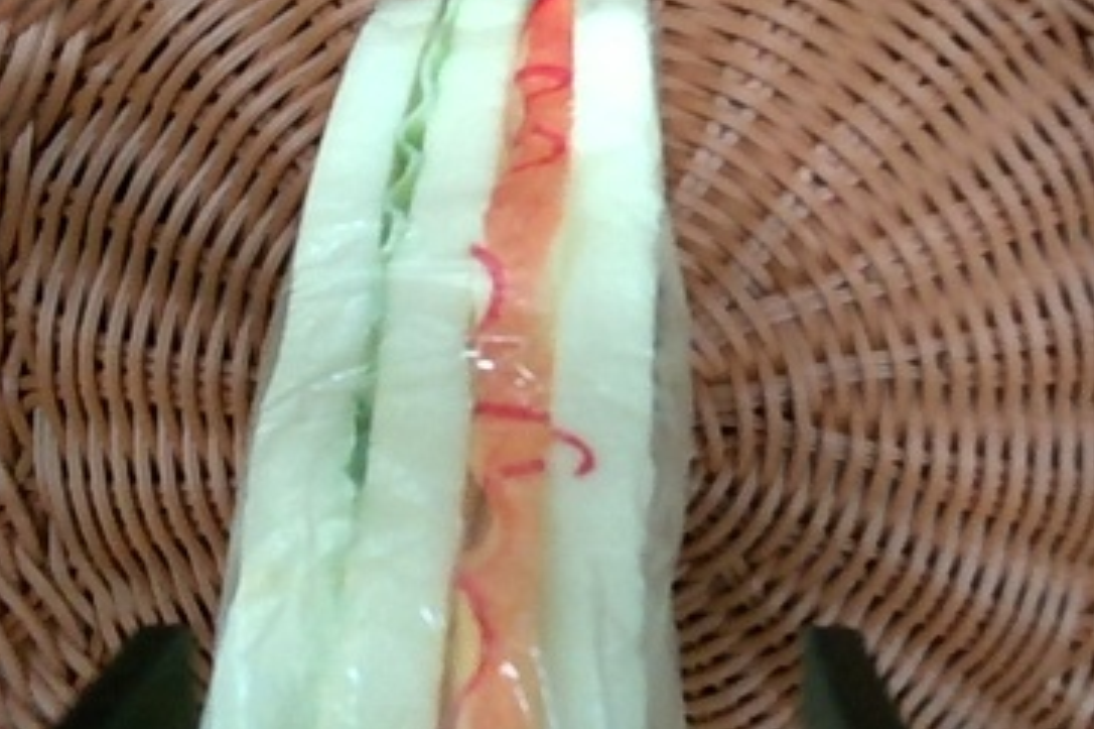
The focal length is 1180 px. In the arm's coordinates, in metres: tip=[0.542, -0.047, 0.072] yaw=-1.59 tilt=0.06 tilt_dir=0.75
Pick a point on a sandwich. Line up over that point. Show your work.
Sandwich: pixel (482, 542)
Where the gripper would land: (507, 657)
Gap right in the image ≈ 0.001 m
Gap up in the image ≈ 0.027 m
Image right, in the arm's axes = (cos(yaw), sin(yaw)) = (cos(-1.59), sin(-1.59)) = (-0.019, -1.000)
Image up, in the arm's axes = (-sin(yaw), cos(yaw)) = (1.000, -0.019)
Move = gap right × image right + gap up × image up = 0.001 × (-0.019, -1.000) + 0.027 × (1.000, -0.019) = (0.027, -0.002) m
New position = tip + move = (0.542, -0.047) + (0.027, -0.002) = (0.569, -0.049) m
Distance to move = √(0.027² + (-0.002)²) = 0.027 m
Lined up before moving (within 0.02 m)? 0.027 ≥ 0.02, so no
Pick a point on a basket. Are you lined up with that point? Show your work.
Basket: pixel (1071, 146)
Where the gripper would land: (507, 657)
Gap right in the image ≈ 0.096 m
Gap up in the image ≈ 0.069 m
Image right, in the arm's axes = (cos(yaw), sin(yaw)) = (cos(-1.59), sin(-1.59)) = (-0.019, -1.000)
Image up, in the arm's axes = (-sin(yaw), cos(yaw)) = (1.000, -0.019)
Move = gap right × image right + gap up × image up = 0.096 × (-0.019, -1.000) + 0.069 × (1.000, -0.019) = (0.067, -0.097) m
New position = tip + move = (0.542, -0.047) + (0.067, -0.097) = (0.609, -0.144) m
Distance to move = √(0.067² + (-0.097)²) = 0.118 m
Lined up (within 0.02 m)? 0.118 ≥ 0.02, so no
